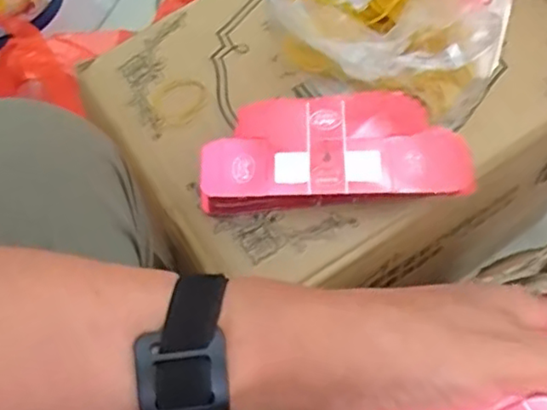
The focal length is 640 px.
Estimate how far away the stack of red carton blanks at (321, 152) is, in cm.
49.1
